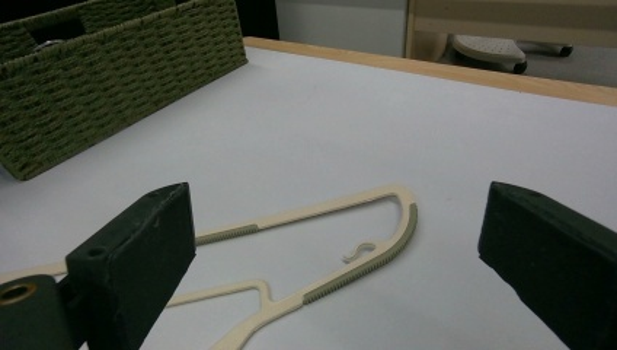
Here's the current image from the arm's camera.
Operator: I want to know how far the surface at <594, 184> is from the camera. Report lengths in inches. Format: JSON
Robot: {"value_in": 10.3}
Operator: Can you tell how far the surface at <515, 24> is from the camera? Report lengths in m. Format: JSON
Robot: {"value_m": 1.191}
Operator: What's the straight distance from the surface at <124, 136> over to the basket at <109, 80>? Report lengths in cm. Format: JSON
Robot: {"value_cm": 7.1}
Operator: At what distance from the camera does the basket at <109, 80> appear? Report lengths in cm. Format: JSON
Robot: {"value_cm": 39.9}
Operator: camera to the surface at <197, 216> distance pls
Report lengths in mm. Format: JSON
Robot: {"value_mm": 291}
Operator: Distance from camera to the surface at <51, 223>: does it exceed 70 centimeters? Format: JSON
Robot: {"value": false}
